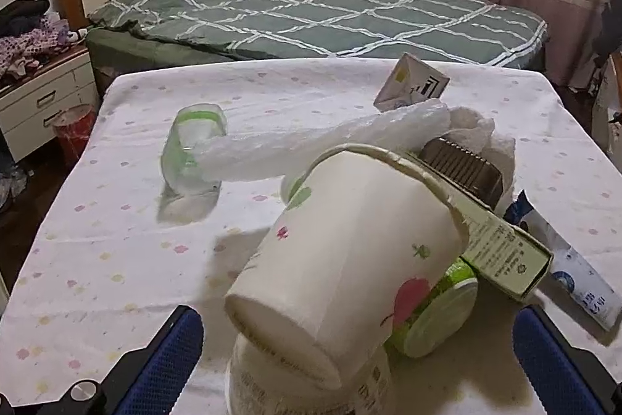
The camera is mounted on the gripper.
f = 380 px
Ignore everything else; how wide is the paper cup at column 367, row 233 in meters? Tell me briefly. Looks like 0.063m.
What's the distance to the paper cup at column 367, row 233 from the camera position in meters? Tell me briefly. 0.138m from the camera.
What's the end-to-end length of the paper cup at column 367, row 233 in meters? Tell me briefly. Looks like 0.099m.
